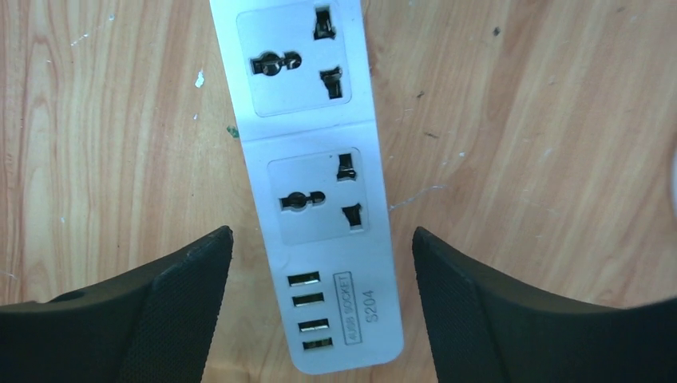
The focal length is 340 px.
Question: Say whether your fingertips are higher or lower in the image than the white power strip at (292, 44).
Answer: lower

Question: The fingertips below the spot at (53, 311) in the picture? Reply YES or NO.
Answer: NO

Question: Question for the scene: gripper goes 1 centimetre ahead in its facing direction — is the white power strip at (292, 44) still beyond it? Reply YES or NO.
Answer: YES

